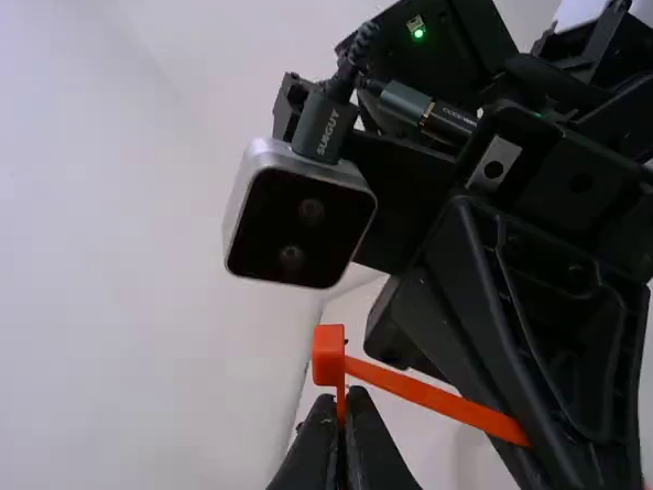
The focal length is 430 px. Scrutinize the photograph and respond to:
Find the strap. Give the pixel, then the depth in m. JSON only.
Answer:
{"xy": [437, 401], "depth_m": 0.087}

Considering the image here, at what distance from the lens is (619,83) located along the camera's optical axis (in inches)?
7.67

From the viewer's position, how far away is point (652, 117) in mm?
169

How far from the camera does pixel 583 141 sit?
0.421ft

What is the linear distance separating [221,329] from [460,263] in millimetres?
611

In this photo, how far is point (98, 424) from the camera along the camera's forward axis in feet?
1.442

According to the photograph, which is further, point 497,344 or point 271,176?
point 271,176

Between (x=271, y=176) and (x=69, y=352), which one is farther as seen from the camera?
(x=69, y=352)

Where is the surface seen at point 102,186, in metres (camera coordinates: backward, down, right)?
(-0.607, -0.081, -0.311)

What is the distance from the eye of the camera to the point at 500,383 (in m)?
0.095

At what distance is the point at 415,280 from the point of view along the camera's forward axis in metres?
0.136

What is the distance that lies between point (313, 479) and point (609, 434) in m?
0.067

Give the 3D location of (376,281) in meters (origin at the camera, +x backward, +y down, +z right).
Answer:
(-1.007, 0.086, 0.117)

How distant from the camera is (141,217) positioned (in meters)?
0.644

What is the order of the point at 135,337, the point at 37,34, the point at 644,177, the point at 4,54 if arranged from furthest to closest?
the point at 37,34, the point at 4,54, the point at 135,337, the point at 644,177

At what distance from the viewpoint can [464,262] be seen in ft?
0.384

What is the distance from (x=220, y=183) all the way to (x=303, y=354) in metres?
0.388

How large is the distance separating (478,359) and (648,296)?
0.061 metres
